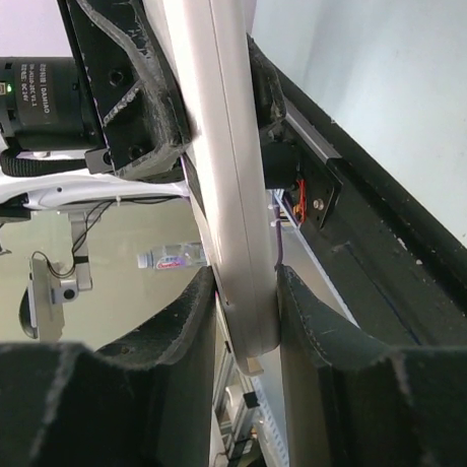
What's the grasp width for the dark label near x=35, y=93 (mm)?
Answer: Approximately 20 mm
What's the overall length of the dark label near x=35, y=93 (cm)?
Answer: Approximately 3.5 cm
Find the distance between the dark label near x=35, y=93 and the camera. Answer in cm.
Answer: Approximately 22.1 cm
